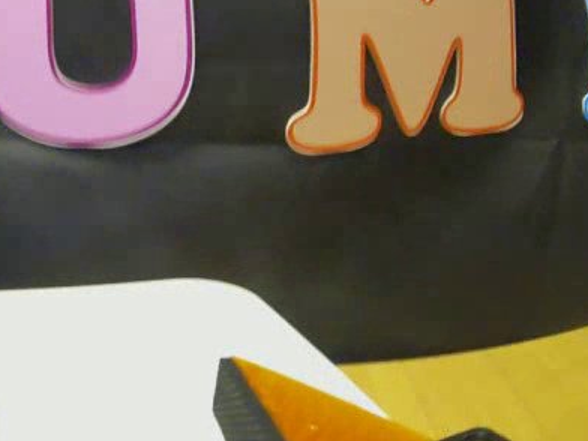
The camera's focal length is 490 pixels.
From where the picture was taken, the spot at pixel [354, 12] is about 0.45 m away.
The spot at pixel [35, 129] lies at roughly 0.46 m from the camera.
The distance from the camera to the spot at pixel [5, 123] is 0.45 m.
The estimated depth of the spot at pixel [233, 159] from the camera is 0.50 m.
The spot at pixel [227, 170] appears at a camera distance of 0.51 m.
In camera coordinates, the spot at pixel [83, 254] has a depth of 0.52 m.
The spot at pixel [230, 62] lies at roughly 0.46 m from the camera.
The distance separating the spot at pixel [35, 129] and the spot at pixel [233, 159] is roughly 0.23 m.
